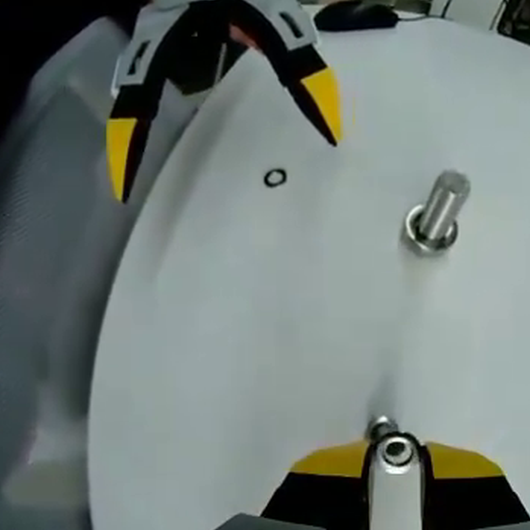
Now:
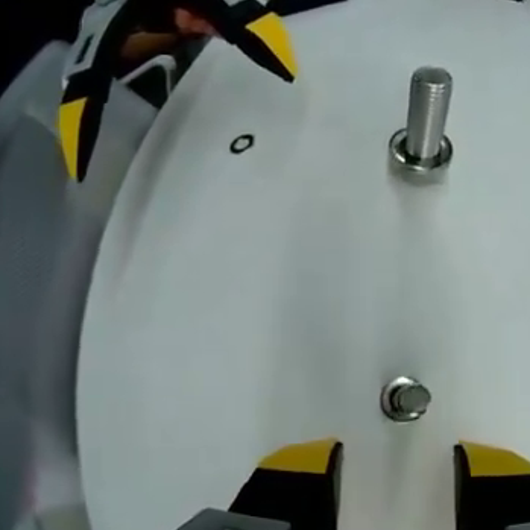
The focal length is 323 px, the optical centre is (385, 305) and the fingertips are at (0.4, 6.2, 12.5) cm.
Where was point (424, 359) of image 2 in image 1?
[403, 404]
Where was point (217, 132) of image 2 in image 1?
[253, 158]
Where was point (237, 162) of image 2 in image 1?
[269, 196]
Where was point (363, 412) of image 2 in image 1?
[351, 435]
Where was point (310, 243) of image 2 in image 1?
[326, 293]
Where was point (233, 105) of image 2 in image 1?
[270, 132]
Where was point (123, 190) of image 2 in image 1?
[157, 189]
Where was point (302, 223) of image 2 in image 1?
[322, 274]
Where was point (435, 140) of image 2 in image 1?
[443, 227]
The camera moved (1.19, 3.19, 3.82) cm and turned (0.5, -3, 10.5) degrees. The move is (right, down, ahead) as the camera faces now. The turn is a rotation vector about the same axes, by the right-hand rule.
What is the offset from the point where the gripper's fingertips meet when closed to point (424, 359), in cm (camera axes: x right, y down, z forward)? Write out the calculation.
Match in image 1: (403, 404)
Lens distortion: too large to triangulate
Depth by eye ≈ 14.4 cm
Right of the camera = (x - centre x) * depth / focal length = (424 - 385) * 14.4 / 323 = 1.7 cm
Down from the camera = (y - centre y) * depth / focal length = (359 - 305) * 14.4 / 323 = 2.4 cm
From the fingertips = (right, down, depth) - fingertips = (1.7, 2.4, 14.4) - (0.4, 6.2, 12.5) = (1.3, -3.8, 1.9) cm
Between the fingers? no
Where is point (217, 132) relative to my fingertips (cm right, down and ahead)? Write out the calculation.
Match in image 1: (253, 158)
Lens distortion: too large to triangulate
Depth by eye ≈ 19.0 cm
Right of the camera ≈ -12.4 cm
Down from the camera ≈ -12.7 cm
From the fingertips = (right, down, depth) - fingertips = (-12.4, -12.7, 19.0) - (0.4, 6.2, 12.5) = (-12.8, -18.9, 6.5) cm
Between the fingers? no
